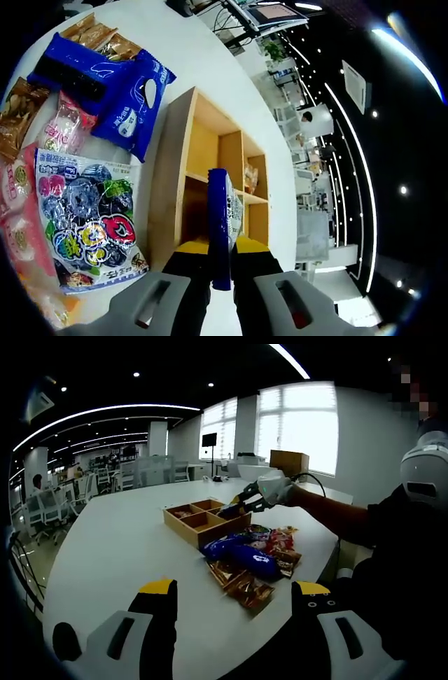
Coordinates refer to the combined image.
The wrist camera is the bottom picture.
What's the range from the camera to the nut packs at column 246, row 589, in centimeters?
20.9 cm
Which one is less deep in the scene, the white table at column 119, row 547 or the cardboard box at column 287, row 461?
The white table
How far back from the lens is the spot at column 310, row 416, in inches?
73.3 in
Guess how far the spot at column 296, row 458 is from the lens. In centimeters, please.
161.3 cm
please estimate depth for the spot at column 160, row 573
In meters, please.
0.247 m
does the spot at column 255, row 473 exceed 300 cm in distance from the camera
No
